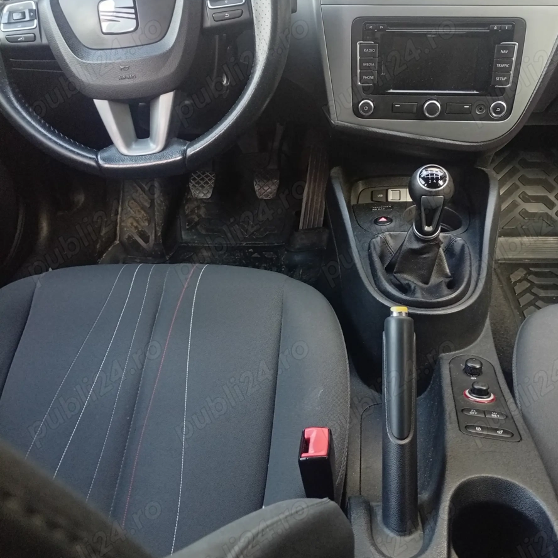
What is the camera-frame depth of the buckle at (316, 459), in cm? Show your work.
Opposite edges: (313, 427), (317, 498)
Physical span parallel to the image plane ≈ 7.6 cm
Span in the image = sqrt((317 - 313)^2 + (498 - 427)^2) = 71 px
Focal length ≈ 650 px
Distance from the camera = focal length * physical span / span in the image = 650 * 7.6 / 71 = 69.6 cm
